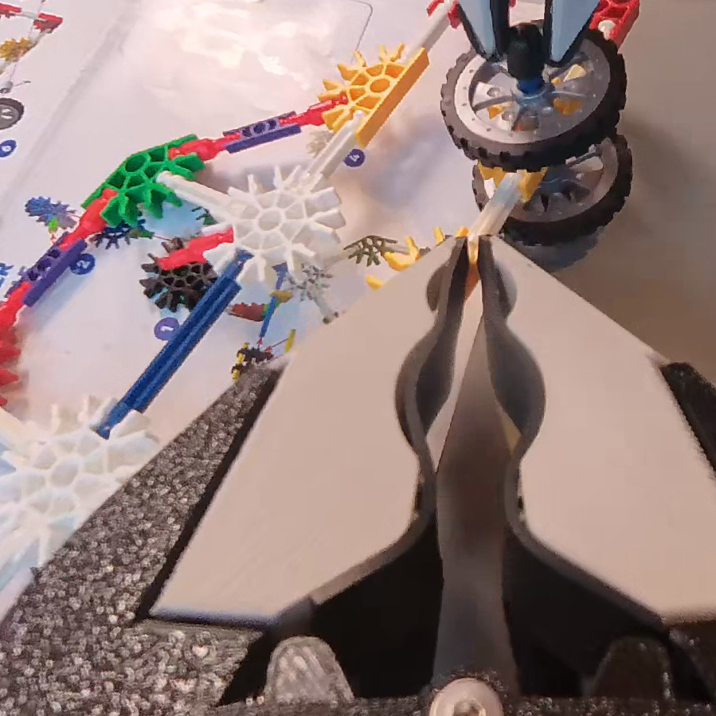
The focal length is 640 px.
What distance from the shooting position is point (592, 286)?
17.5cm

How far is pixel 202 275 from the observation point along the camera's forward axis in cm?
19.1

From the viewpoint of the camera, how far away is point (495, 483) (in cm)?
16.3

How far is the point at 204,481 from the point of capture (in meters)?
0.084

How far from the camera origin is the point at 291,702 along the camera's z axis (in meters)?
0.058

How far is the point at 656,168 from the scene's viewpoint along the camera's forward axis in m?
0.184

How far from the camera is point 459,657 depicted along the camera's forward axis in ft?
0.499

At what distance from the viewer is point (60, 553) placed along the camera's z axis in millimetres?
81

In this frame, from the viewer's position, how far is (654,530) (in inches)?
2.70
